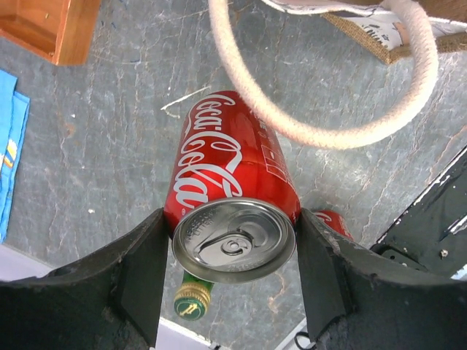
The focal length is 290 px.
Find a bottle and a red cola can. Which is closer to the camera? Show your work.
Bottle: pixel (192, 299), depth ≈ 21.5 cm
Red cola can: pixel (232, 207), depth ≈ 11.6 cm
Comparison: 11.6 < 21.5
Closer to the camera: red cola can
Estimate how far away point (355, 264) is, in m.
0.076
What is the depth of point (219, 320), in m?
0.485
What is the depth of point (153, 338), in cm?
10.9
